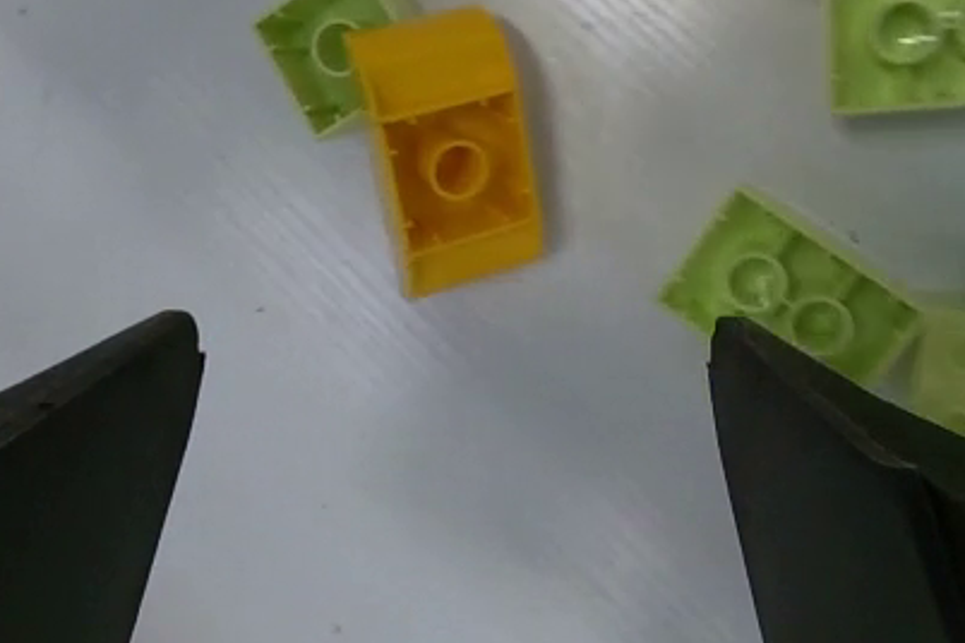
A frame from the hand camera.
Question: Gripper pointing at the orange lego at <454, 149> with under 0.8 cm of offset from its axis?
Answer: no

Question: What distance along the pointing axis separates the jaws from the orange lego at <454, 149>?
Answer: 5.9 cm

